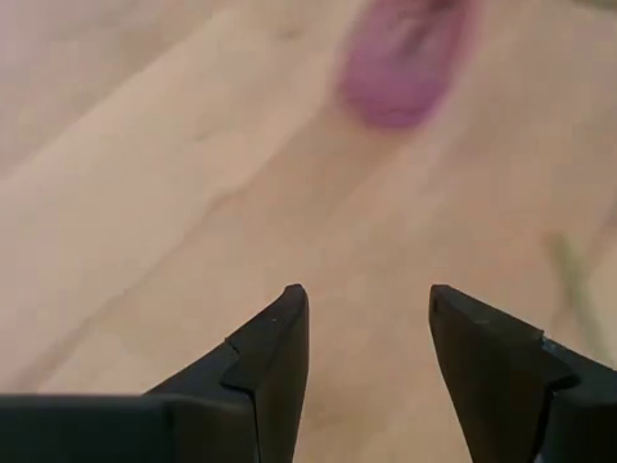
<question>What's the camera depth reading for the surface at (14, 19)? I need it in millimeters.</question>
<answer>252</answer>
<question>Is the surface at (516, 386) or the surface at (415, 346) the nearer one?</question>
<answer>surface at (516, 386)</answer>
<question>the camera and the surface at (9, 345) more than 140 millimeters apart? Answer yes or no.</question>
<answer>Yes</answer>
